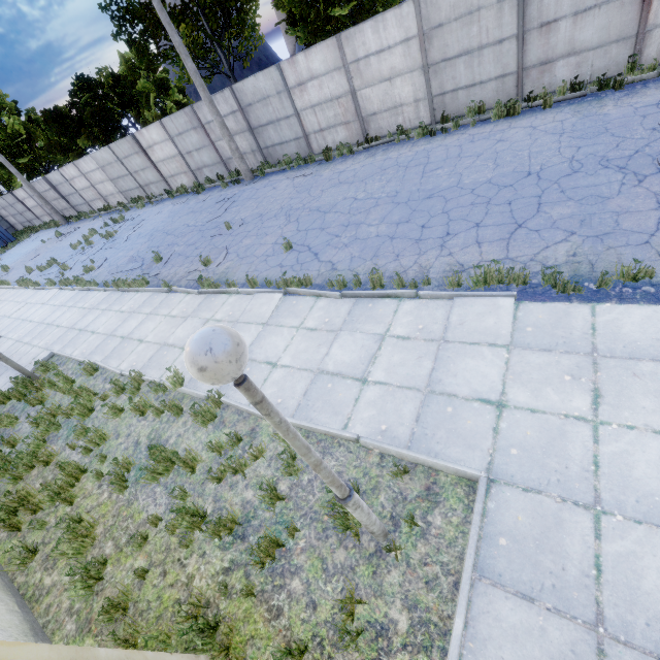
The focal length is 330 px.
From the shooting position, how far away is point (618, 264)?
5250 millimetres

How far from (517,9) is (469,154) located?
4368mm

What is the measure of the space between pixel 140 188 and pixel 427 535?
27444 mm

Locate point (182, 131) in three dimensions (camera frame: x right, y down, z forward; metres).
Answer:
(-8.17, -10.96, 18.22)

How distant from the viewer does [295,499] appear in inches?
178

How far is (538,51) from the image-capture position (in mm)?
10211

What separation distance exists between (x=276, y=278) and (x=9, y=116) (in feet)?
119

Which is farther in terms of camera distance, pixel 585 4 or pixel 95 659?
pixel 585 4

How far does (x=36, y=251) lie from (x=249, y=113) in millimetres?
22016

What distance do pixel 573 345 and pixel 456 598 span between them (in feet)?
11.5

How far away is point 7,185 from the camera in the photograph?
3828 centimetres

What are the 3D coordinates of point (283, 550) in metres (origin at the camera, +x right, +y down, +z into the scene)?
(-0.59, 2.75, 4.13)

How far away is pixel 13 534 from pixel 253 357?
17.2 ft

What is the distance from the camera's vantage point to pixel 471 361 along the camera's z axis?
5004 millimetres

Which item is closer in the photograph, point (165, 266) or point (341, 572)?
point (341, 572)

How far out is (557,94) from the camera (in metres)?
10.0

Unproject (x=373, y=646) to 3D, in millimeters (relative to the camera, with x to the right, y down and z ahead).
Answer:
(428, 3085, 3221)

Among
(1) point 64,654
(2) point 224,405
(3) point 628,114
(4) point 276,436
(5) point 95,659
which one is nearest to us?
(1) point 64,654

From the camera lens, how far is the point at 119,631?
13.7 ft

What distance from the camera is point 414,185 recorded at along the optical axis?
387 inches

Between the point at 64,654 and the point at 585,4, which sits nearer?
the point at 64,654

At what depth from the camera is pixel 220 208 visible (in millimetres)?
15383

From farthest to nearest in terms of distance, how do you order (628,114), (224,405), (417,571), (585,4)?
(585,4) → (628,114) → (224,405) → (417,571)
